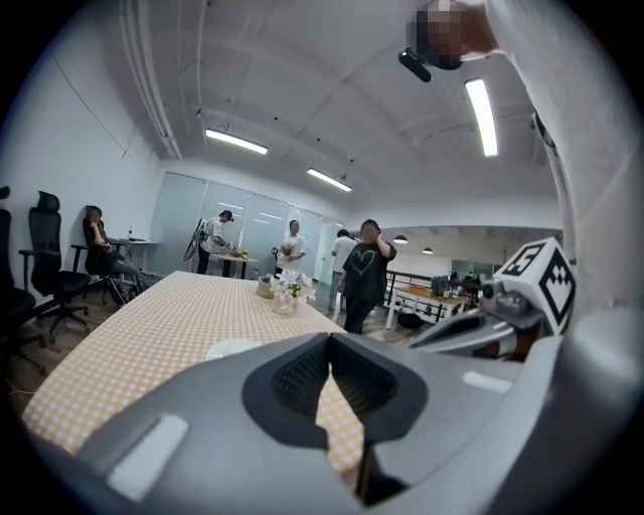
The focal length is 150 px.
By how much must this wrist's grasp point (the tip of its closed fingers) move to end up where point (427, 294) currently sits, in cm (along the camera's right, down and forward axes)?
(152.5, 50.9, 187.3)

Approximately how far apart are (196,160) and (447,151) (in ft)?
19.392

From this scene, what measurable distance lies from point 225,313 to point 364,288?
124.6 cm

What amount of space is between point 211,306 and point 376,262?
137.2cm

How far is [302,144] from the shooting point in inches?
117.91

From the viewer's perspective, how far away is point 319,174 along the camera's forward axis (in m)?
3.150

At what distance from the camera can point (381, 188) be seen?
4.396m

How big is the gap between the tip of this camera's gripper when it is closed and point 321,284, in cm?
514.2

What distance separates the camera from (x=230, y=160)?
318.4cm

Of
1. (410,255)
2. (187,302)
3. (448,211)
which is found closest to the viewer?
(187,302)

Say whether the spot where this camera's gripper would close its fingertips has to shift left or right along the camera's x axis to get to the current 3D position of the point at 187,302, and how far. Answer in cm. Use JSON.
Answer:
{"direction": "left", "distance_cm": 56.8}

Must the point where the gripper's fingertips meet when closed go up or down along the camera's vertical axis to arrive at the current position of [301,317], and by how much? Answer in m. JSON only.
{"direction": "down", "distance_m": 0.219}

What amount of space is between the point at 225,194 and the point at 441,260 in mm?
7671

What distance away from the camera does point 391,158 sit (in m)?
3.285

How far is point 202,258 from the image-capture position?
8.516ft

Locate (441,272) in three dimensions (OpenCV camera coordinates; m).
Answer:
(4.711, 0.623, 5.234)

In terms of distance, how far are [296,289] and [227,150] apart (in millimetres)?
4508

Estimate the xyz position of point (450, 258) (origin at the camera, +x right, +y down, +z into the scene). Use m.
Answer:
(4.970, 0.051, 4.997)

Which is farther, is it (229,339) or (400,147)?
(400,147)

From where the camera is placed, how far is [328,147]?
3.361 meters

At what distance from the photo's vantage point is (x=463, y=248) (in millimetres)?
4636

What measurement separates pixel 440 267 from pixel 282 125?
7048 mm

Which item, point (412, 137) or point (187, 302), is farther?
point (412, 137)

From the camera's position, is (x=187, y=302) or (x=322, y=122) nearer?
(x=187, y=302)

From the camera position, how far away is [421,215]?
336.6 centimetres

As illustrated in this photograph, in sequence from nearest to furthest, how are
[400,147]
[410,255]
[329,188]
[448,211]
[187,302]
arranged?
1. [187,302]
2. [400,147]
3. [448,211]
4. [329,188]
5. [410,255]

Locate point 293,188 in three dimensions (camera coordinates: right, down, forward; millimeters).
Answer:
(-926, -2031, 4238)
